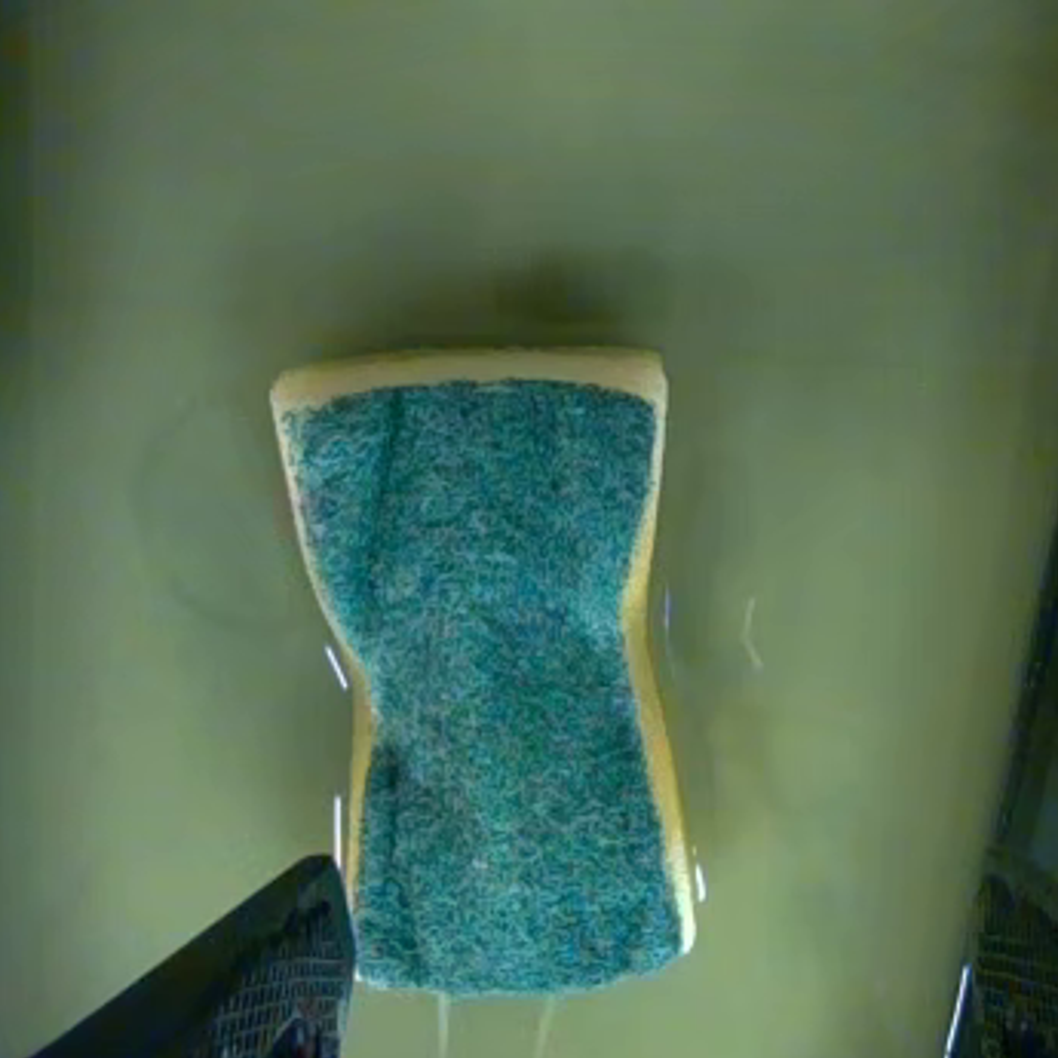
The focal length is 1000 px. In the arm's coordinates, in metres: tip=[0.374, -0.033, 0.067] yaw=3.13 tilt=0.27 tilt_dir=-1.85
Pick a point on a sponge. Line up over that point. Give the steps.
Sponge: at (498, 657)
Where the gripper would land: (637, 723)
Error right in the picture ≈ -0.019 m
Error up in the picture ≈ 0.010 m
Picture right, in the arm's axes = (cos(yaw), sin(yaw)) = (cos(3.13), sin(3.13)) = (-1.000, 0.012)
Picture up, in the arm's axes = (-sin(yaw), cos(yaw)) = (-0.012, -1.000)
Move = error right · picture right + error up · picture up = -0.019 · (-1.000, 0.012) + 0.010 · (-0.012, -1.000) = (0.019, -0.010) m
New position = tip + move = (0.374, -0.033) + (0.019, -0.010) = (0.393, -0.043) m
Distance to move = √(0.019² + (-0.010)²) = 0.021 m
Lined up before moving (within 0.02 m)? 0.021 ≥ 0.02, so no
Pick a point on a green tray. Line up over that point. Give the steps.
Green tray: at (881, 461)
Where the gripper would land: (637, 723)
Error right in the picture ≈ 0.041 m
Error up in the picture ≈ 0.034 m
Picture right, in the arm's axes = (cos(yaw), sin(yaw)) = (cos(3.13), sin(3.13)) = (-1.000, 0.012)
Picture up, in the arm's axes = (-sin(yaw), cos(yaw)) = (-0.012, -1.000)
Move = error right · picture right + error up · picture up = 0.041 · (-1.000, 0.012) + 0.034 · (-0.012, -1.000) = (-0.041, -0.034) m
New position = tip + move = (0.374, -0.033) + (-0.041, -0.034) = (0.333, -0.067) m
Distance to move = √((-0.041)² + (-0.034)²) = 0.053 m
Lined up before moving (within 0.02 m)? 0.053 ≥ 0.02, so no
